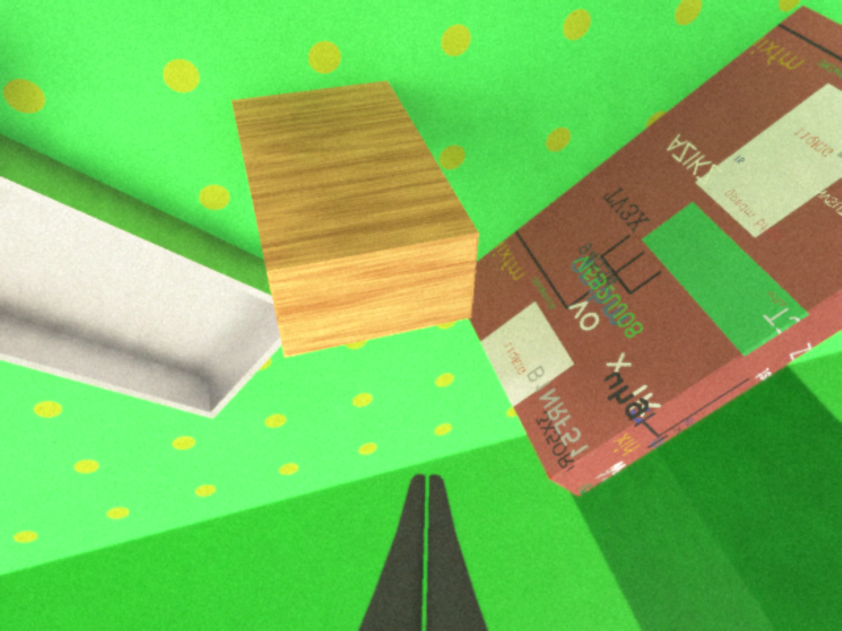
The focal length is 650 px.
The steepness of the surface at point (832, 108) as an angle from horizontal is 90 deg.
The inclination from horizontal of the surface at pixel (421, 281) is 0 deg.
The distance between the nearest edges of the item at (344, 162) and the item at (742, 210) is 2.5 in.
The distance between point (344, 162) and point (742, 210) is 5.0 in.
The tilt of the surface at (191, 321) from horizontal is 0 deg.
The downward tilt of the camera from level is 43 deg.
